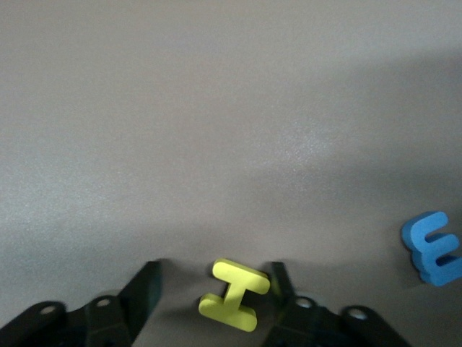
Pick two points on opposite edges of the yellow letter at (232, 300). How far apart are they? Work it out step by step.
True span ≈ 3.1 cm
Edges: (224, 323), (245, 266)
Apparent span = sqrt((245 - 224)^2 + (323 - 266)^2) = 61 px
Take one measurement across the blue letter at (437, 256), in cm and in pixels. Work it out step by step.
True span ≈ 3.8 cm
Edges: (418, 216), (450, 281)
Apparent span = sqrt((450 - 418)^2 + (281 - 216)^2) = 72 px
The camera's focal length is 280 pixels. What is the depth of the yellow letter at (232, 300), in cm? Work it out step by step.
Distance = focal length * true span / apparent span = 280 * 3.1 / 61 = 14.2 cm
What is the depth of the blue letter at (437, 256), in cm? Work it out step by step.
Distance = focal length * true span / apparent span = 280 * 3.8 / 72 = 14.8 cm
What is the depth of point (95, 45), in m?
0.162
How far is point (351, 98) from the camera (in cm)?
16.5
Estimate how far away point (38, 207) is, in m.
0.154
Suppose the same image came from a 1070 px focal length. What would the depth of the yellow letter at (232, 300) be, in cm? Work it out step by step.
Distance = focal length * true span / apparent span = 1070 * 3.1 / 61 = 54.4 cm
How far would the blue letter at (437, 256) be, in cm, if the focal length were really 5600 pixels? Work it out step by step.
Distance = focal length * true span / apparent span = 5600 * 3.8 / 72 = 295.6 cm
